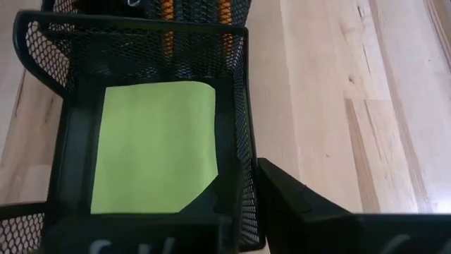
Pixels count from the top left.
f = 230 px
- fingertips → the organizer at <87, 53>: 0.101 metres
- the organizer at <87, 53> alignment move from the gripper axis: 0.084 metres left; 0.051 metres up
